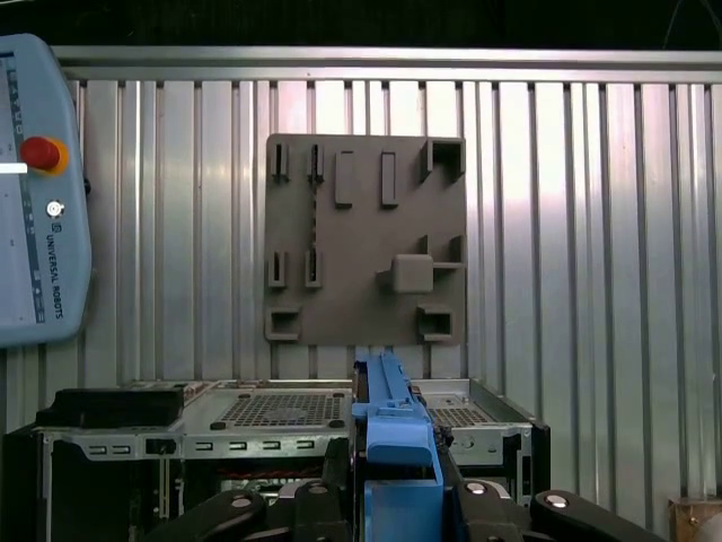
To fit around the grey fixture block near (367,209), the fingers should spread 200 mm.
